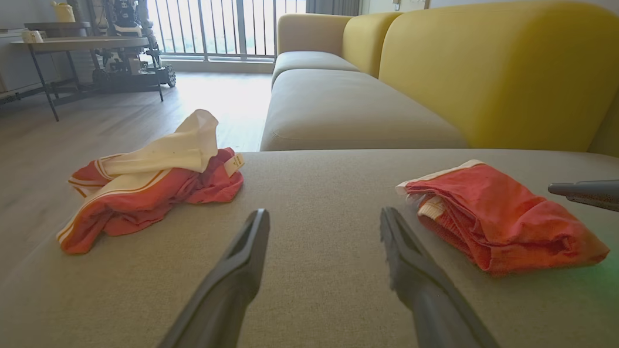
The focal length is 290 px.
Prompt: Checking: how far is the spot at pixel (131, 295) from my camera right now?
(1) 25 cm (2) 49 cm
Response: (1) 25 cm

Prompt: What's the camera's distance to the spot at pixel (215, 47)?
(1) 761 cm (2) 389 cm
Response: (2) 389 cm

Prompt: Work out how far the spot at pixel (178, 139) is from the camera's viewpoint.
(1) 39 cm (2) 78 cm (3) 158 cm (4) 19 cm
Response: (1) 39 cm

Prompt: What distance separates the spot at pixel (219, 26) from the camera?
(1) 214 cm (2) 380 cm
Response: (2) 380 cm

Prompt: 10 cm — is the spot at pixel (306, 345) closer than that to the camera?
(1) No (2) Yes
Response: (1) No

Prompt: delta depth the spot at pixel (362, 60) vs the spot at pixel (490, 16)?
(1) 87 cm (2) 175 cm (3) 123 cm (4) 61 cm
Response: (3) 123 cm

